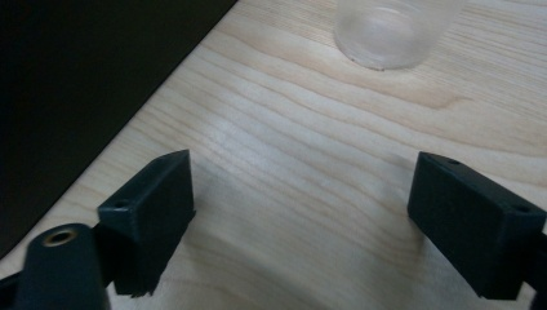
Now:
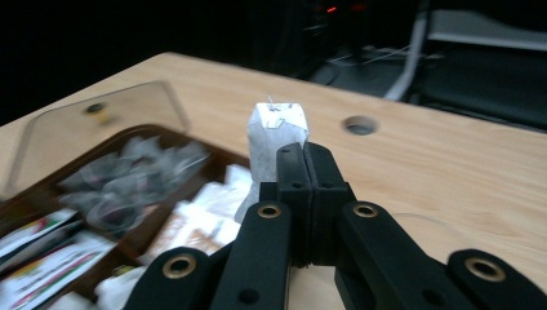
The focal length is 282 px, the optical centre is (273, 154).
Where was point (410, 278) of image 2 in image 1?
on the gripper
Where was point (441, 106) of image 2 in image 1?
out of view
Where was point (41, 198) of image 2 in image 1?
out of view
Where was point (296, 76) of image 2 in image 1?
out of view
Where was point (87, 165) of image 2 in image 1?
out of view
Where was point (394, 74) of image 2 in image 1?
out of view
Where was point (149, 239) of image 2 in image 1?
out of view
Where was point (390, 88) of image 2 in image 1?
out of view
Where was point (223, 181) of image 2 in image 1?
out of view
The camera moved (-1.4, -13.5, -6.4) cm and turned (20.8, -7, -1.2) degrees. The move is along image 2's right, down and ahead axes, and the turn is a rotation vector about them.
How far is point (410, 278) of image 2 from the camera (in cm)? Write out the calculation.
Same point in image 1: it moves with the camera, so can't triangulate
Depth: about 5.1 cm
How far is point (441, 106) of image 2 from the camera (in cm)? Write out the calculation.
Same point in image 1: out of view, so can't triangulate
Depth: about 77.0 cm
